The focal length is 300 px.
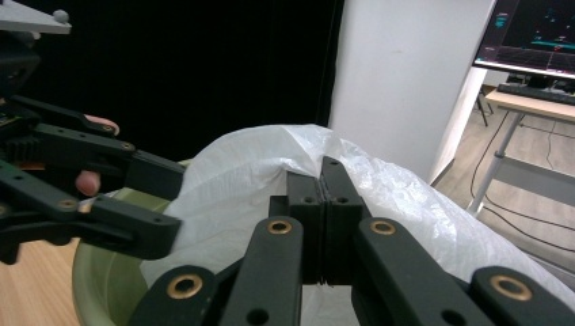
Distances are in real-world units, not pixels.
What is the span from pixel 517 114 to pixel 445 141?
0.373 metres

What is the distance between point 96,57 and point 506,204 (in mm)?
2349

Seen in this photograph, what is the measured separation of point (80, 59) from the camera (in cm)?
95.0

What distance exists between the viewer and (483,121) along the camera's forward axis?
139.38 inches

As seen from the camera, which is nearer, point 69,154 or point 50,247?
point 69,154

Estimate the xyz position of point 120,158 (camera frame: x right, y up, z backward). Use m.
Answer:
(-0.099, 0.003, -0.174)

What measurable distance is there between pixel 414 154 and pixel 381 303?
1846 millimetres

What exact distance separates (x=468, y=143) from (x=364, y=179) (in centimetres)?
320.8

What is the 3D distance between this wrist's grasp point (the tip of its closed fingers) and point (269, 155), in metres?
0.022

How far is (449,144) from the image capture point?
1916mm

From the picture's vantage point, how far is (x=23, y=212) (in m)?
0.117

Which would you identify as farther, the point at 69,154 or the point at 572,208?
the point at 572,208

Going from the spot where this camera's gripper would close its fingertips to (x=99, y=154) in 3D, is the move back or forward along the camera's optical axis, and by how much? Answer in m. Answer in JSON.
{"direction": "forward", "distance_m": 0.060}

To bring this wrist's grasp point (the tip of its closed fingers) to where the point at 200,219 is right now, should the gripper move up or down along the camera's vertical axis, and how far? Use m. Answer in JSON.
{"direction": "down", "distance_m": 0.019}

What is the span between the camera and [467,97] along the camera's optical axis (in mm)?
1722

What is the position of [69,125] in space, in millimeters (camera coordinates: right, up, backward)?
(-130, 22, -176)

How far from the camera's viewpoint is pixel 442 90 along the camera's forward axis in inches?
61.35

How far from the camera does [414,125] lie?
169.9 cm

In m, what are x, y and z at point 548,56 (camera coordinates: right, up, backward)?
(1.191, 0.483, -1.334)

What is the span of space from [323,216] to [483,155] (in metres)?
2.992

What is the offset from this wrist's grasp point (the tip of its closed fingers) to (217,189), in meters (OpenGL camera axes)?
(-0.039, -0.005, -0.018)

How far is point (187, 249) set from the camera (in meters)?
0.138

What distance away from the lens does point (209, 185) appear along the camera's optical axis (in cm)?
13.3

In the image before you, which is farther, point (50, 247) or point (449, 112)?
point (449, 112)

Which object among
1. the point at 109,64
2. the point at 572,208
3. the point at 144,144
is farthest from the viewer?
the point at 572,208

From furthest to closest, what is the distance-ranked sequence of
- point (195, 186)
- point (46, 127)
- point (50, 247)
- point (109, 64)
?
point (109, 64) > point (50, 247) > point (46, 127) > point (195, 186)

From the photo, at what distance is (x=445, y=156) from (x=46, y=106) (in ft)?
7.120
